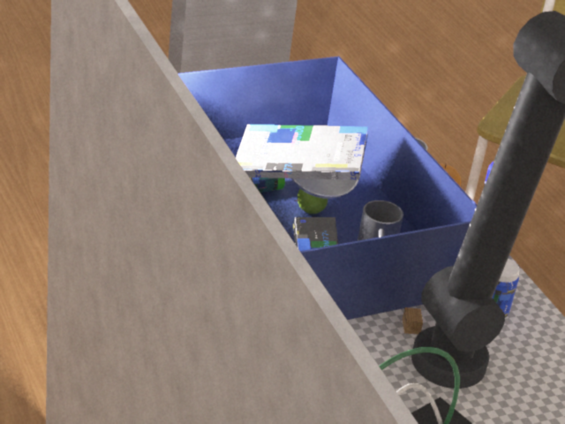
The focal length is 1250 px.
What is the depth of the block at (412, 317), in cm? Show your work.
True size ≈ 4.3 cm
Edge pixels: (412, 308), (412, 333)
Size in pixels = 333 − 308 = 25 px
Distance from the camera = focal length × true size ÷ size in pixels = 1250 × 4.3 ÷ 25 = 215.0 cm
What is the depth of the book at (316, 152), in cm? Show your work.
True size ≈ 23.6 cm
Edge pixels: (238, 151), (364, 153)
Size in pixels = √((364 − 238)² + (153 − 151)²) = 126 px
Distance from the camera = focal length × true size ÷ size in pixels = 1250 × 23.6 ÷ 126 = 234.1 cm
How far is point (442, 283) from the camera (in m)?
2.025
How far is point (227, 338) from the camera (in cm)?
171.8
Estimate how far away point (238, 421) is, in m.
1.722
